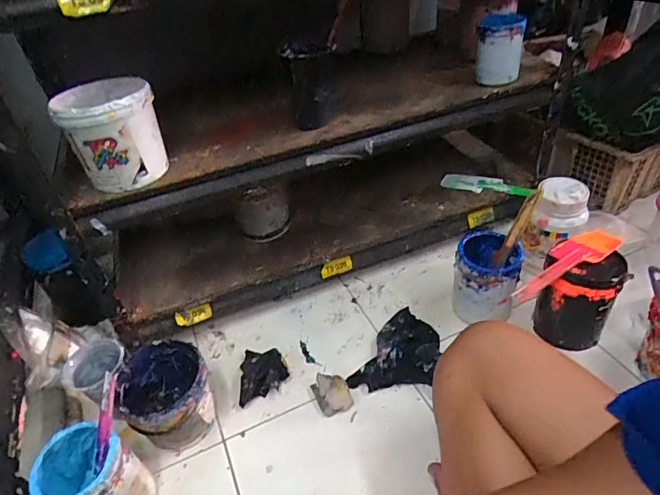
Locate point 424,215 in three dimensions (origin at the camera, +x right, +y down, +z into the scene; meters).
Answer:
(0.195, -0.066, 0.933)

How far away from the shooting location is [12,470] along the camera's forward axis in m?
0.538

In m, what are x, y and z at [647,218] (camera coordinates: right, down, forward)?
(0.723, -0.067, 1.030)

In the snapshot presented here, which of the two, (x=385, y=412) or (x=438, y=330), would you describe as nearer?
(x=385, y=412)

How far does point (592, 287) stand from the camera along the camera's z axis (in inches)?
25.65

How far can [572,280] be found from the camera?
2.160ft

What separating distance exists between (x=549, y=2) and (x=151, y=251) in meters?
0.947

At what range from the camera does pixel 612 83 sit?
2.811 feet

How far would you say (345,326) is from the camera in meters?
0.833

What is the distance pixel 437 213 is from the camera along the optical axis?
93.3 cm

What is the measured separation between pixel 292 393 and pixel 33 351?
401mm

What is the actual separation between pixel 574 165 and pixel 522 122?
19.0 centimetres

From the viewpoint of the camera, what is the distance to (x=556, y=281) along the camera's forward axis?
2.176ft

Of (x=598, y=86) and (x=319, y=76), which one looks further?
(x=598, y=86)

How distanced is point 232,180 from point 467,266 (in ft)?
1.306

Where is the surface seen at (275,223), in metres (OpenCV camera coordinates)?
(-0.111, -0.049, 0.926)

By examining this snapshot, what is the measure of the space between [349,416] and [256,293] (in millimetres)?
274

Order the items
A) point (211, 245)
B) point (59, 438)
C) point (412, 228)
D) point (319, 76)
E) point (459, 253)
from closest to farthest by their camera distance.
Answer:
1. point (59, 438)
2. point (319, 76)
3. point (459, 253)
4. point (211, 245)
5. point (412, 228)

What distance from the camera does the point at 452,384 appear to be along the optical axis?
19.70 inches

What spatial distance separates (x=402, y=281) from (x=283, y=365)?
0.978 ft

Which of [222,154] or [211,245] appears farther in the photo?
[211,245]

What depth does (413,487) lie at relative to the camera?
0.610m

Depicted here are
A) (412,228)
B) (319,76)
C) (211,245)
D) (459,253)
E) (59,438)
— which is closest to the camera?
(59,438)
